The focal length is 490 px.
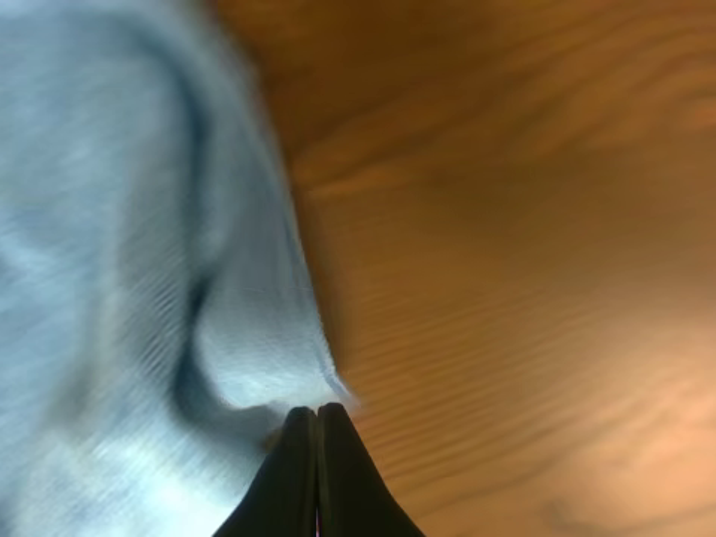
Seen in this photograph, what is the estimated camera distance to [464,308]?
0.251 meters

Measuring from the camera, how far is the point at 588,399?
10.97 inches

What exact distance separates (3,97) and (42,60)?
21 millimetres

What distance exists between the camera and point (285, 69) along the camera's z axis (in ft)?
0.713

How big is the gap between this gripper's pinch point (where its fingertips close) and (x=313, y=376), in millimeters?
128

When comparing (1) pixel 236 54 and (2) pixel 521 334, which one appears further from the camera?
(2) pixel 521 334

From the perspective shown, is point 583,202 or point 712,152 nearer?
point 583,202

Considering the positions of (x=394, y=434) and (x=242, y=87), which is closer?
(x=242, y=87)

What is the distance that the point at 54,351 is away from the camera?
18.4 cm

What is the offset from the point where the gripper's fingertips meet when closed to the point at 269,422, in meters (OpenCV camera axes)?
(-0.029, 0.033, 0.116)

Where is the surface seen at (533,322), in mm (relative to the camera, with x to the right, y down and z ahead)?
(91, 29, 266)

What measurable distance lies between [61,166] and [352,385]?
0.159m

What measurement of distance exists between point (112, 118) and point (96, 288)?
2.80 inches

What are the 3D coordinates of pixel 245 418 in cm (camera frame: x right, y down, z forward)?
(-4.8, 6.4, 20.2)

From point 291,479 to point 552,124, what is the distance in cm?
25.6

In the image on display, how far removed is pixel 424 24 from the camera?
242 mm

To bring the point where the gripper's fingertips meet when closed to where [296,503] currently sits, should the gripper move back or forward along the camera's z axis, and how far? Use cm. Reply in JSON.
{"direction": "back", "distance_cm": 3.4}

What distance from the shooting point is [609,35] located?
283 millimetres

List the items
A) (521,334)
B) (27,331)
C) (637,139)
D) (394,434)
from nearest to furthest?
(27,331), (394,434), (521,334), (637,139)

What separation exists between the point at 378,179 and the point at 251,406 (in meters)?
0.119

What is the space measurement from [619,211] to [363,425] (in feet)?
0.614

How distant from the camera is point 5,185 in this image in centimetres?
17.8

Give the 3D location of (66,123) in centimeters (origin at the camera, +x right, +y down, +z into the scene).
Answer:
(-11.9, -5.9, 18.5)

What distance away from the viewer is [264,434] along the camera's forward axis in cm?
20.6

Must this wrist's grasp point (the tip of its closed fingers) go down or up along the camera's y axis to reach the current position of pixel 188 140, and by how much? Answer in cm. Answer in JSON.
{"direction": "up", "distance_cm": 8.8}

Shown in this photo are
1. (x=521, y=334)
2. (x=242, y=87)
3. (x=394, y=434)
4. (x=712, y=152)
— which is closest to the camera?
(x=242, y=87)

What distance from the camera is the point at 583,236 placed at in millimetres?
277
